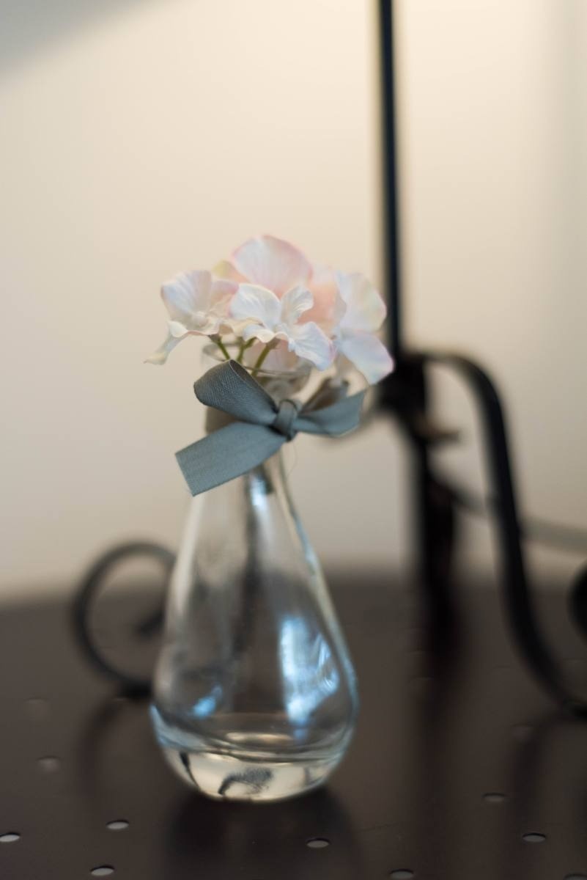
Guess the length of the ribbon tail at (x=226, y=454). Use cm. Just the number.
3.0
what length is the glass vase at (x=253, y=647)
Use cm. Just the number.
12.4
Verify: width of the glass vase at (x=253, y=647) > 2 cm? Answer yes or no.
Yes.
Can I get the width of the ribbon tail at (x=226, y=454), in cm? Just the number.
1.4
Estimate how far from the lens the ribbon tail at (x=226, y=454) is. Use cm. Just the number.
42.3
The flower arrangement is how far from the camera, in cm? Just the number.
41.2
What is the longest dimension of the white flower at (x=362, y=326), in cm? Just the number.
3.2
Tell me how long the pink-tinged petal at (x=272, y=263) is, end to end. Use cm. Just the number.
2.2
